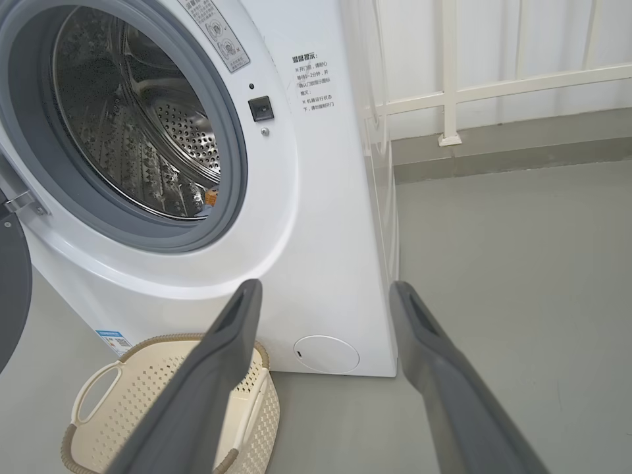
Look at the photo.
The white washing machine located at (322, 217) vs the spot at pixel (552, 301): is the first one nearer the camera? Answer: yes
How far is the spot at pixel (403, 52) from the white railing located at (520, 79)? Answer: Around 364 mm, point to point.
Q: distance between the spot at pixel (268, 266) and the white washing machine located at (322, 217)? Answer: 111 mm or so.
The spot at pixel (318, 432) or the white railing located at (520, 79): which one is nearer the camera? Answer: Closer: the spot at pixel (318, 432)
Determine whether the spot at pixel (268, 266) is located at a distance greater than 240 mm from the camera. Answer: yes
